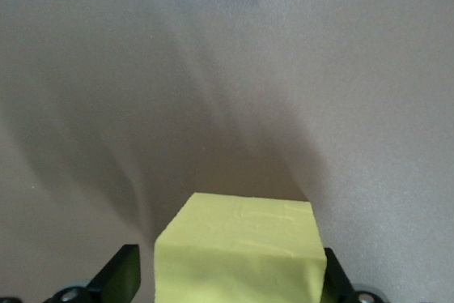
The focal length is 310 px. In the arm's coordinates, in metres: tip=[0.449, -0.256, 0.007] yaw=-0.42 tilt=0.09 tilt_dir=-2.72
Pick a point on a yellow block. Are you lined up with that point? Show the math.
Yellow block: at (240, 262)
Going straight down, the gripper lands at: (228, 264)
Error right in the picture ≈ 0.011 m
Error up in the picture ≈ 0.027 m
Picture right, in the arm's axes = (cos(yaw), sin(yaw)) = (cos(-0.42), sin(-0.42)) = (0.913, -0.408)
Picture up, in the arm's axes = (-sin(yaw), cos(yaw)) = (0.408, 0.913)
Move = error right × picture right + error up × picture up = 0.011 × (0.913, -0.408) + 0.027 × (0.408, 0.913) = (0.021, 0.020) m
Goal = tip + move = (0.449, -0.256) + (0.021, 0.020) = (0.470, -0.236) m
Distance to move = √(0.021² + 0.020²) = 0.029 m
Lined up (within 0.02 m)? 0.029 ≥ 0.02, so no
